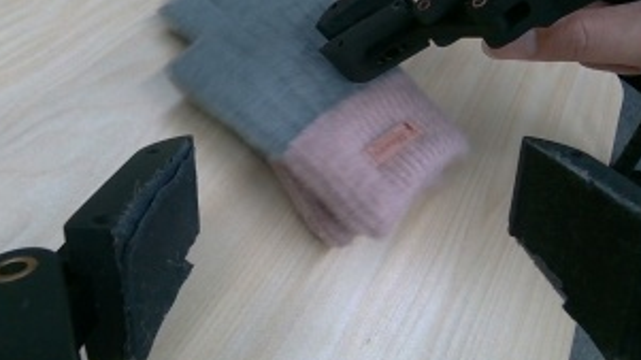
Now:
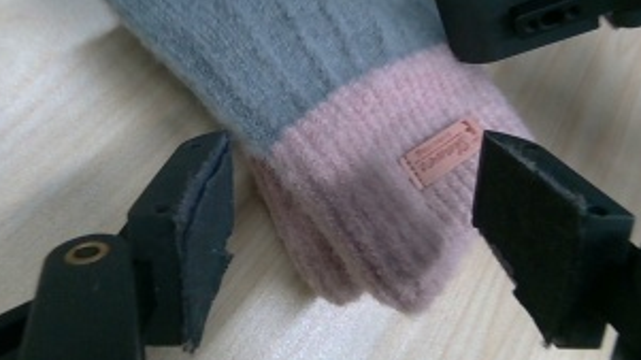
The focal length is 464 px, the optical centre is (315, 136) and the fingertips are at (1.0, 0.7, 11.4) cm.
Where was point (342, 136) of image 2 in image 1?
[324, 141]
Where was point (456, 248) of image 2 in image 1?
[402, 197]
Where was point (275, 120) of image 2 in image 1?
[283, 138]
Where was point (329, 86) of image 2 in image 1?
[314, 114]
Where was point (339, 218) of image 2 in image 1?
[326, 187]
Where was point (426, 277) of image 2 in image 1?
[383, 213]
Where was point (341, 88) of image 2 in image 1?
[321, 114]
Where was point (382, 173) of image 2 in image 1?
[350, 160]
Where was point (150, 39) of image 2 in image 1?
[205, 105]
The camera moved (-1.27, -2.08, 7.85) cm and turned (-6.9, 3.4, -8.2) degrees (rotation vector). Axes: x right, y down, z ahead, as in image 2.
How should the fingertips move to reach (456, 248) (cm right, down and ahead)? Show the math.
Same point in image 1: (402, 197)
Lens distortion: small
Without the rotation = (402, 197) rotated by (6.9, -3.4, 8.2) degrees = (368, 150)
Parallax in y = 150 - 248 = -98 px
Pixels from centre = 150 - 136 = 14 px
Depth = (focal length * move down - pixels from centre * move ahead) / parallax = (464 * (-2.08) - 14 * 7.85) / (-98) = (-965.12 - 109.9) / (-98) = -1075.02 / (-98) = 11.0 cm
Right of the camera = (x - centre x) * depth / focal length = (456 - 315) * 11.0 / 464 = 3.3 cm
Down from the camera = (y - centre y) * depth / focal length = (248 - 136) * 11.0 / 464 = 2.7 cm
From the fingertips = (right, down, depth) - fingertips = (3.3, 2.7, 11.0) - (1.0, 0.7, 11.4) = (2.3, 2.0, -0.4) cm
If I closed now, would that point be between the fingertips? maybe
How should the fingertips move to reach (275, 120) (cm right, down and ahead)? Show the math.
Same point in image 1: (283, 138)
Lens distortion: small
Without the rotation = (283, 138) rotated by (6.9, -3.4, 8.2) degrees = (259, 75)
Parallax in y = 75 - 120 = -45 px
Pixels from centre = 75 - 136 = -61 px
Depth = (focal length * move down - pixels from centre * move ahead) / parallax = (464 * (-2.08) - (-61) * 7.85) / (-45) = (-965.12 - (-478.85)) / (-45) = -486.27 / (-45) = 10.8 cm
Right of the camera = (x - centre x) * depth / focal length = (275 - 315) * 10.8 / 464 = -0.9 cm
Down from the camera = (y - centre y) * depth / focal length = (120 - 136) * 10.8 / 464 = -0.4 cm
From the fingertips = (right, down, depth) - fingertips = (-0.9, -0.4, 10.8) - (1.0, 0.7, 11.4) = (-1.9, -1.1, -0.6) cm
If I closed now, would that point be between the fingertips? maybe
